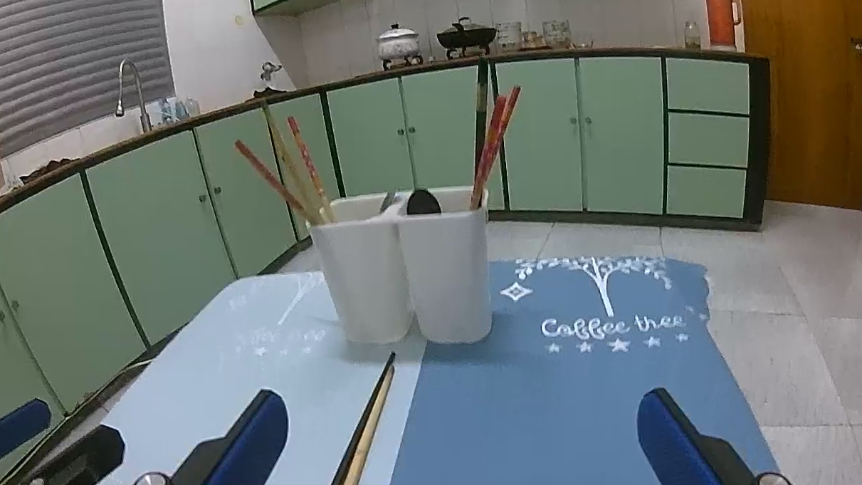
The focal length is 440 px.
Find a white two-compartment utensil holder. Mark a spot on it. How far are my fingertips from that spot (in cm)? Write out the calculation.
Where the fingertips would meet: at (467, 395), depth ≈ 12.9 cm
White two-compartment utensil holder: at (361, 257), depth ≈ 35.6 cm
Forward = object depth − fingertip depth = 35.6 − 12.9 = 22.7 cm
Right of the fingertips ≈ -8.6 cm
Down from the fingertips ≈ -5.1 cm
Straight-line distance = √(forward² + right² + down²) = √(22.7² + (-8.6)² + (-5.1)²) = 24.8 cm
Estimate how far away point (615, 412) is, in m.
0.288
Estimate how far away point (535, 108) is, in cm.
178.5
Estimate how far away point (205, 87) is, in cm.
192.8
